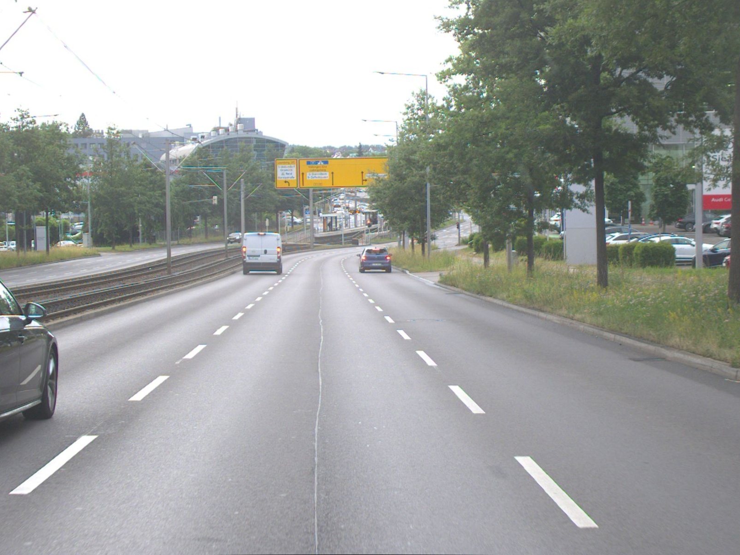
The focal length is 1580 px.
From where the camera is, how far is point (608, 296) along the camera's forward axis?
3274 centimetres

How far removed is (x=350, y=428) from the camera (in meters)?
13.4

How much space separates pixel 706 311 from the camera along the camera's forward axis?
996 inches

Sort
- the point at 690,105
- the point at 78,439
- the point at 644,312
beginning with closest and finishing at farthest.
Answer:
the point at 78,439
the point at 644,312
the point at 690,105

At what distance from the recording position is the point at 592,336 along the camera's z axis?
26930 millimetres

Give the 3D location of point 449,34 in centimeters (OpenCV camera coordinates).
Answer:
(183, -555, 3653)

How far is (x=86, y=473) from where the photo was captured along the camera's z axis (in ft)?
35.1

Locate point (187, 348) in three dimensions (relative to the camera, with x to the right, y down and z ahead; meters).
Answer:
(-2.73, 1.05, 23.66)

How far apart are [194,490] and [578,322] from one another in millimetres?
21616

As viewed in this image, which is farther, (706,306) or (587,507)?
(706,306)

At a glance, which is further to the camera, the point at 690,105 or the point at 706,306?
the point at 690,105

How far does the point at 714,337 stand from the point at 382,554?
15188 millimetres

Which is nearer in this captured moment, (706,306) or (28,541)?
(28,541)

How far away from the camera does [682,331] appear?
2311 centimetres

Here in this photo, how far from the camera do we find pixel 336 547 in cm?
814

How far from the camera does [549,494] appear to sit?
9901 mm

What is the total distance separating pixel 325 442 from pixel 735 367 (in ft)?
26.0

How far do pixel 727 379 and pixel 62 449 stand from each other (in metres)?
9.10

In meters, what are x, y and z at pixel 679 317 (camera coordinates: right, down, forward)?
(4.91, 0.62, 25.20)

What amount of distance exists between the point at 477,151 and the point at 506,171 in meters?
6.16

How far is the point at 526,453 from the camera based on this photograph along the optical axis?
11.9 m

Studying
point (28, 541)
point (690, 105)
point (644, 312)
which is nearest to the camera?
point (28, 541)

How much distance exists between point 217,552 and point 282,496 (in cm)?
181
